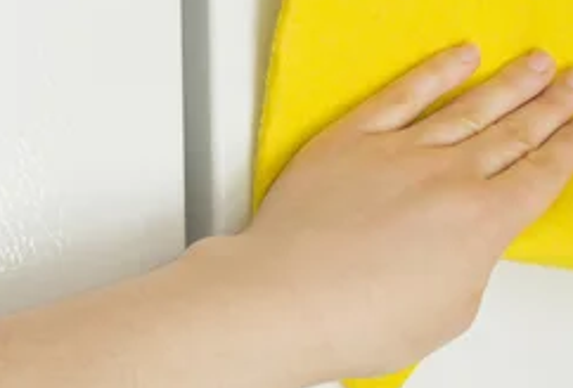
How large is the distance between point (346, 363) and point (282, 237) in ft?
0.15

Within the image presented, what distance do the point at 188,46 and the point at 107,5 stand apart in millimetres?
41

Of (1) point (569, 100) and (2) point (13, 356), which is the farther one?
(1) point (569, 100)

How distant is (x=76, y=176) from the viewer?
0.49 m

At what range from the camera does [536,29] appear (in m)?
0.57

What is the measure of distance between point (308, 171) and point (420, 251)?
1.9 inches

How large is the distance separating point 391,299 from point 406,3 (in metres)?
0.11

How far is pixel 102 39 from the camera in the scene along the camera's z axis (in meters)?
0.50

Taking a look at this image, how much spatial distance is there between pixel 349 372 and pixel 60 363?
0.36ft

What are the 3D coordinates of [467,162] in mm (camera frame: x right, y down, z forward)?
(66, -12, 542)

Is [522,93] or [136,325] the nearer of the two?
[136,325]

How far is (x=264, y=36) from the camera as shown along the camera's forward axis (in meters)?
0.52

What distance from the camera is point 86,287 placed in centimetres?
50

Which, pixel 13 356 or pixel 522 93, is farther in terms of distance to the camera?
pixel 522 93

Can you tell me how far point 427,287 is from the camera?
506mm

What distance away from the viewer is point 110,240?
498 mm

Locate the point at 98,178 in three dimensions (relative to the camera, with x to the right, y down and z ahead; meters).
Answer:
(-0.06, 0.00, 0.50)

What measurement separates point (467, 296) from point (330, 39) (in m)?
0.10

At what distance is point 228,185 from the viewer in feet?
1.71

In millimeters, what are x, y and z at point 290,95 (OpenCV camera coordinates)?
(1, -34, 519)

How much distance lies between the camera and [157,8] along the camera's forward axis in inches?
19.9
